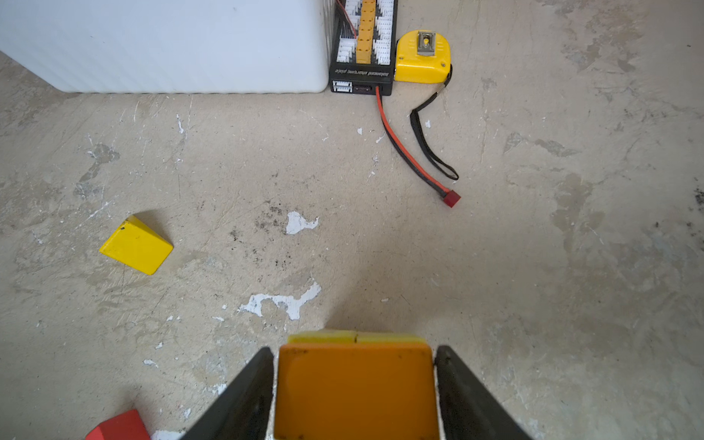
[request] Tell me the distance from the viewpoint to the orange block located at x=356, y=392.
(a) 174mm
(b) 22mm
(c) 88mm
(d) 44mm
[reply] c
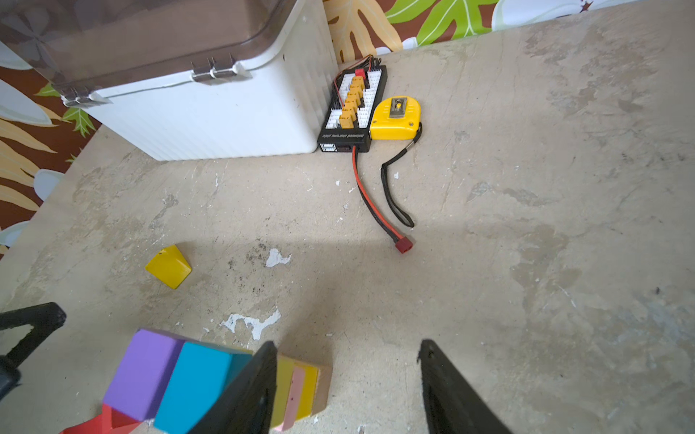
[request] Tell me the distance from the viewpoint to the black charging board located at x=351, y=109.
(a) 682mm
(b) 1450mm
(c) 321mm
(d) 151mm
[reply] c
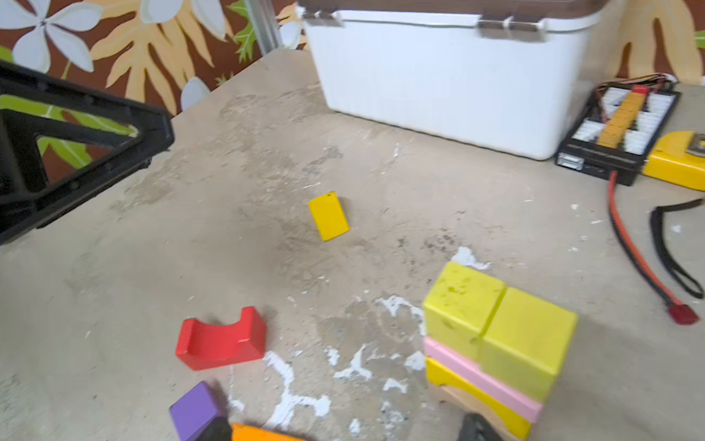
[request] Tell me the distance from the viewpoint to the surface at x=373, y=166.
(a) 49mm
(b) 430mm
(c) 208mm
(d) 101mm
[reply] b
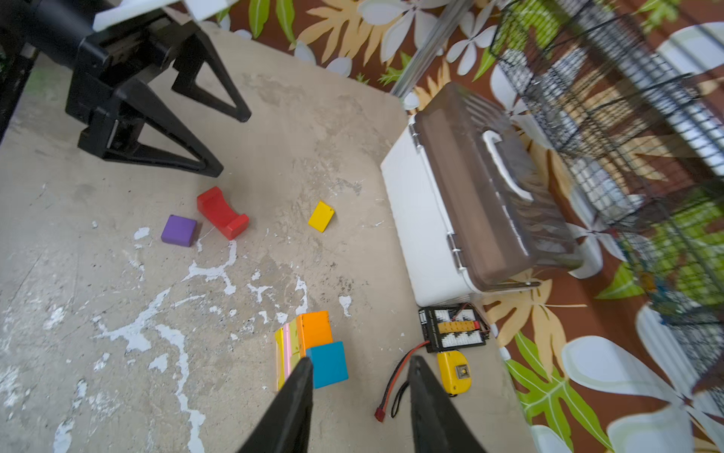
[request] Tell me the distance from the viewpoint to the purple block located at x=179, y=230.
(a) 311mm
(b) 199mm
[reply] a
